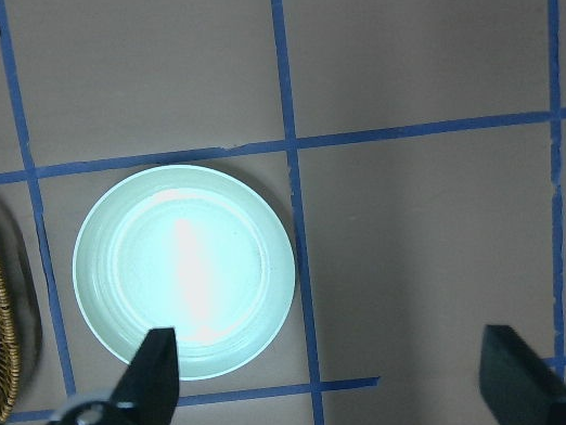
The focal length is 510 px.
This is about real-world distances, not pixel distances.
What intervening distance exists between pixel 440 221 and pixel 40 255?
37.4 cm

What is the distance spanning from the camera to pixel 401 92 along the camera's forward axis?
45.1 centimetres

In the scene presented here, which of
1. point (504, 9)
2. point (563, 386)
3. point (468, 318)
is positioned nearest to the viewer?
point (563, 386)

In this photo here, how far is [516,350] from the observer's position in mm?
127

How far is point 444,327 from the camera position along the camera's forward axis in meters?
0.484

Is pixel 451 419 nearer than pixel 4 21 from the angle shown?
No

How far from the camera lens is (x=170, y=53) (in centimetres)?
44.8

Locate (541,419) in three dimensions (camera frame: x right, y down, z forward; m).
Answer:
(0.057, 0.046, 0.110)

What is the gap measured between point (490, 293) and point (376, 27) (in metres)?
0.267

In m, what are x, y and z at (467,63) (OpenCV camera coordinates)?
(0.163, -0.132, 0.446)

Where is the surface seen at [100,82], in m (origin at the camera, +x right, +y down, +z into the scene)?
(-0.161, -0.115, 0.452)

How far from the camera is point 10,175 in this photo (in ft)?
1.527

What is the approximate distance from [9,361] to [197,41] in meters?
0.331

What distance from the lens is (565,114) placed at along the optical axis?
45.2 cm

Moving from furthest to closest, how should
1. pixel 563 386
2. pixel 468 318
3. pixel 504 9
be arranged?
pixel 468 318 > pixel 504 9 > pixel 563 386

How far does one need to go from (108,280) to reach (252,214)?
14.6 centimetres

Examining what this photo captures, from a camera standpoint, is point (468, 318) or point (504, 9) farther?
point (468, 318)

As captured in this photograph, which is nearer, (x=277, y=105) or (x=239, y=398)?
(x=277, y=105)

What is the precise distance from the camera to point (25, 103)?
1.495 ft

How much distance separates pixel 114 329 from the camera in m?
0.471

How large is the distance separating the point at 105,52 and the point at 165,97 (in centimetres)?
6.3

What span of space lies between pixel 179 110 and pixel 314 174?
0.134 metres

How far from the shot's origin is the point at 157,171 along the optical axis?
44.6cm
